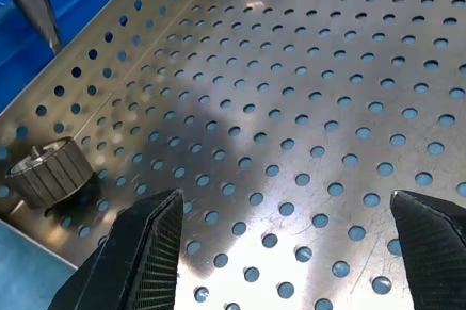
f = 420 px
Find the true width of the metal roller seen at 55,169.
Approx. 1.4 inches.
